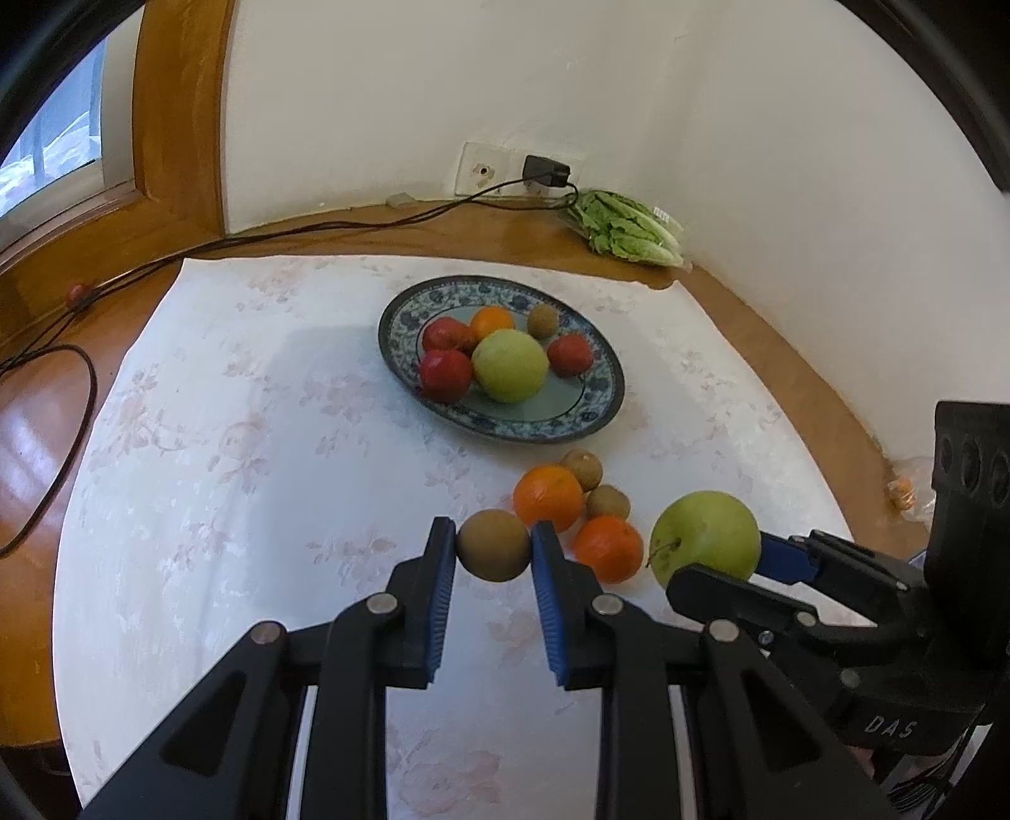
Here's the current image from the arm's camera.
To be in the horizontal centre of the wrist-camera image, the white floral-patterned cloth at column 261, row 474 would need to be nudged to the right.
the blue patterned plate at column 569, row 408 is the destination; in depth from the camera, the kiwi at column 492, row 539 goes farther
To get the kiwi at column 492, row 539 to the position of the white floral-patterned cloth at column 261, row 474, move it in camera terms 12.1 centimeters to the left, 1.0 centimeters up and 6.5 centimeters forward.
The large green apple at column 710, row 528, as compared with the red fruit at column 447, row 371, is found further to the right in the image.
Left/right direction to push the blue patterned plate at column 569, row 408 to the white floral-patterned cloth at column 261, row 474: left.
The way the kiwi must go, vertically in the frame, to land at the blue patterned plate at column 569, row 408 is up.
